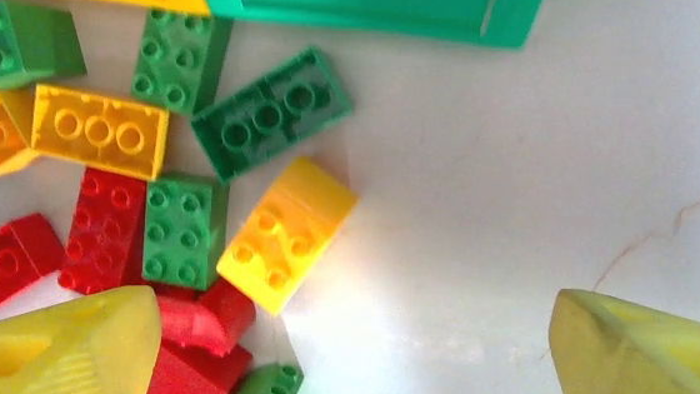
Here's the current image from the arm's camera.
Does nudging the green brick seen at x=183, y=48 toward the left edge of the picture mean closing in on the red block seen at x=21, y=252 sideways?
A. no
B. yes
B. yes
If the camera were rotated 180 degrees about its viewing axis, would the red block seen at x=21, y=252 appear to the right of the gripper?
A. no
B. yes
B. yes
